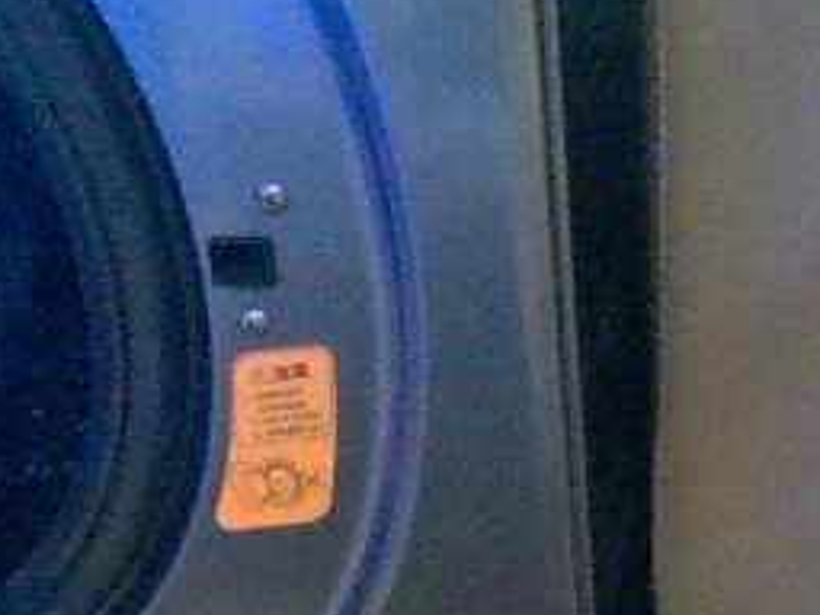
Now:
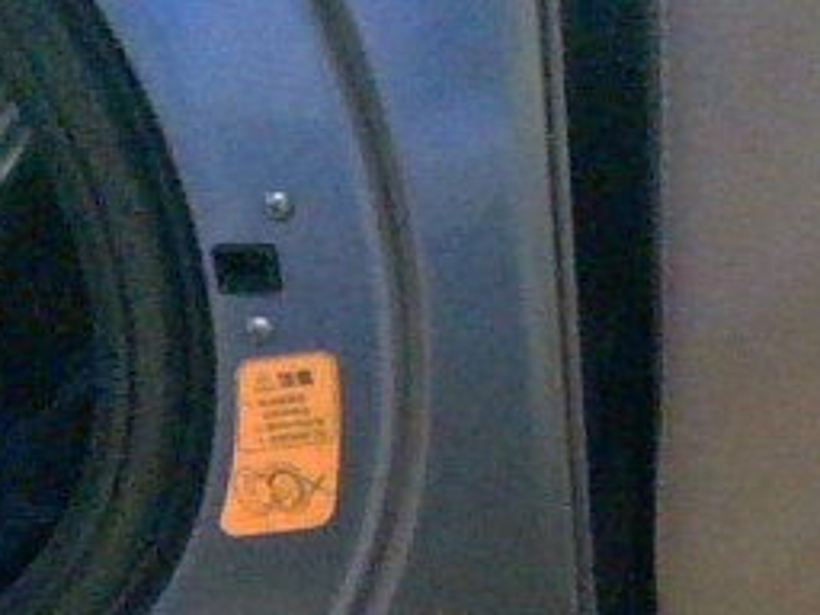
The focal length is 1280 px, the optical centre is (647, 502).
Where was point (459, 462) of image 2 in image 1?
[456, 456]
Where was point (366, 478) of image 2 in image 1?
[363, 472]
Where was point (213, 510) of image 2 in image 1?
[209, 505]
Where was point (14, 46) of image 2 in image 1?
[9, 40]
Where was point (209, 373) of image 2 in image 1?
[205, 366]
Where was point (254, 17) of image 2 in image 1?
[249, 10]
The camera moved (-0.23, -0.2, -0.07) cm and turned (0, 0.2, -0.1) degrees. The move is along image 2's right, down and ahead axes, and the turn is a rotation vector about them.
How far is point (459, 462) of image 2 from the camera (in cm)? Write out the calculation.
Same point in image 1: (456, 456)
Lens distortion: small
Without the rotation = (456, 456) rotated by (0, -0.2, 0.1) degrees = (452, 456)
Shift in x = 452 − 459 = -7 px, too small to triangulate
Depth ≈ 38.9 cm
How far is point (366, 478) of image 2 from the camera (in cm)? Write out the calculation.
Same point in image 1: (363, 472)
Lens distortion: small
Without the rotation = (363, 472) rotated by (0, -0.2, 0.1) degrees = (358, 471)
Shift in x = 358 − 366 = -8 px, too small to triangulate
Depth ≈ 39.5 cm
